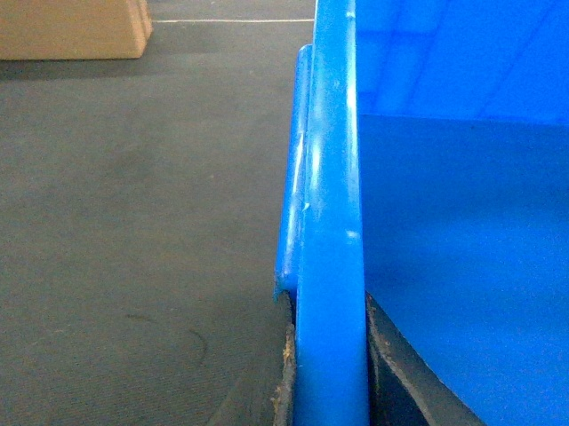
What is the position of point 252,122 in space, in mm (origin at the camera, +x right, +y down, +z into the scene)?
(-72, -180, 656)

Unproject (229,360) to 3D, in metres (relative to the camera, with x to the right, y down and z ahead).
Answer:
(-0.057, 0.129, 0.332)

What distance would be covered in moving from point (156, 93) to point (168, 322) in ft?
1.78

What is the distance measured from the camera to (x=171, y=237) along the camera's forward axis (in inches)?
17.69

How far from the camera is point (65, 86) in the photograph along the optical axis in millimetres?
746

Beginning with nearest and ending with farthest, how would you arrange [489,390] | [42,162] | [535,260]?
[489,390]
[535,260]
[42,162]

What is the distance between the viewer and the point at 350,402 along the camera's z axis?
69mm

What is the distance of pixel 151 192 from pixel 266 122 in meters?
0.24

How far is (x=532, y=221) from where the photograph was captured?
0.902 feet

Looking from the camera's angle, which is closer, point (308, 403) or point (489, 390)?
point (308, 403)

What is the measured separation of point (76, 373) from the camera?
323mm

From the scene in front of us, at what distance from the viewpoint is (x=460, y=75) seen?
285mm

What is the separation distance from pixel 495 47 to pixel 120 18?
0.79m

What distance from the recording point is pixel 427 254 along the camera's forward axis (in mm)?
260

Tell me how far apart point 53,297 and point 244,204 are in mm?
241

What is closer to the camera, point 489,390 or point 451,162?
point 489,390

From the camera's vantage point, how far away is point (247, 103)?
70.6 centimetres
